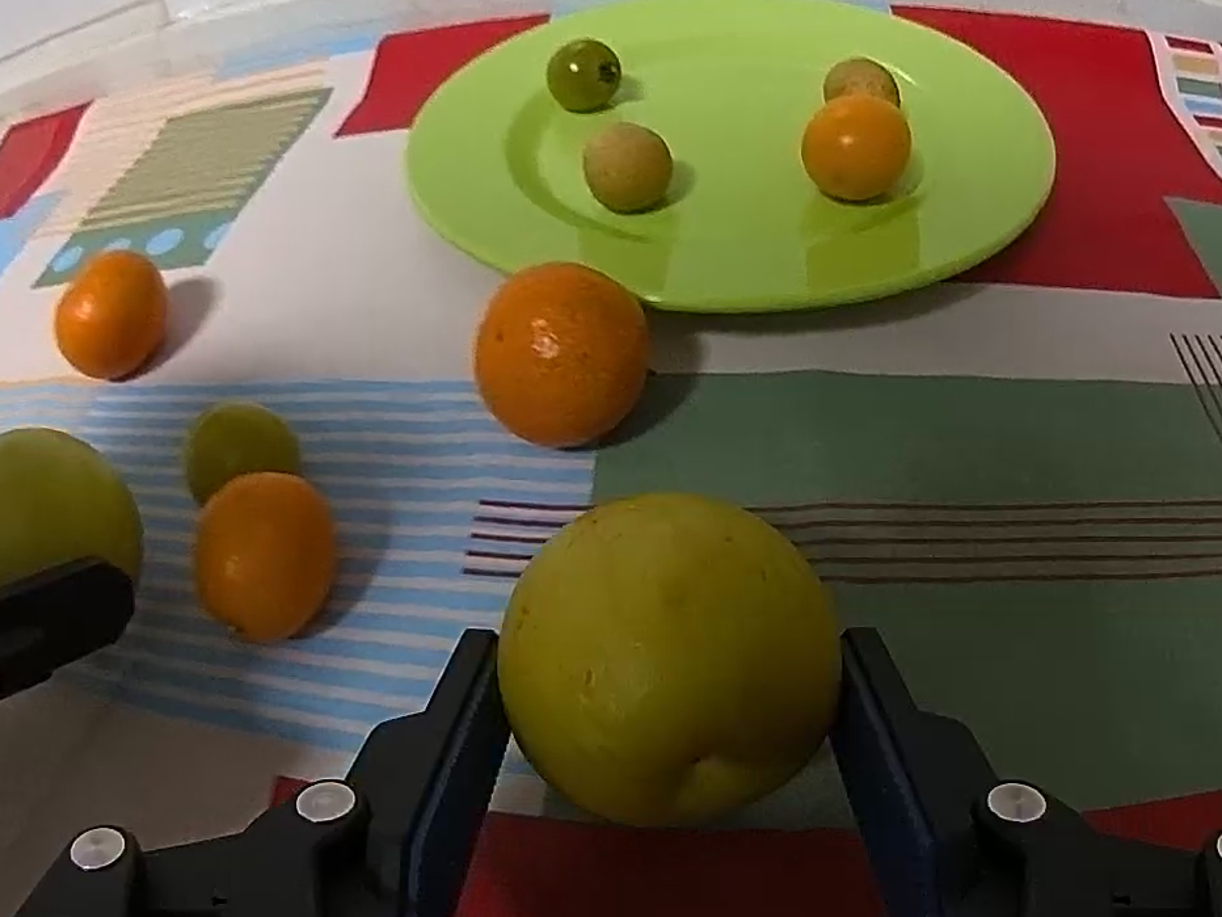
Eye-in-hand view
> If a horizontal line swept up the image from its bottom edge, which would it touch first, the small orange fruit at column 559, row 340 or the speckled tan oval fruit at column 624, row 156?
the small orange fruit
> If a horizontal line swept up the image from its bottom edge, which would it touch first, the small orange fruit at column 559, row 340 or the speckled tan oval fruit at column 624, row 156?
the small orange fruit
